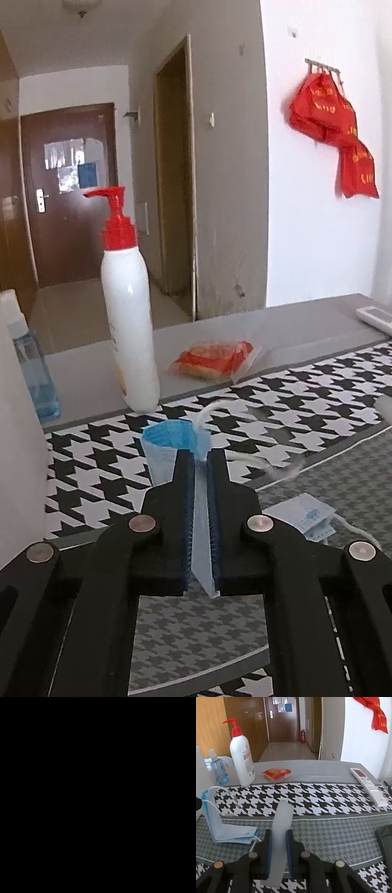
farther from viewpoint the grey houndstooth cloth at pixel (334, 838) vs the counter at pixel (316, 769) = the counter
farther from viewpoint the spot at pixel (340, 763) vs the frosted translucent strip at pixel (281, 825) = the spot at pixel (340, 763)
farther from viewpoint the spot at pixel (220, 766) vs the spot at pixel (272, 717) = the spot at pixel (272, 717)
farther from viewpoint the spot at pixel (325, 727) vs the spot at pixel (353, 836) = the spot at pixel (325, 727)
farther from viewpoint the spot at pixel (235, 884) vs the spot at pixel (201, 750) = the spot at pixel (201, 750)
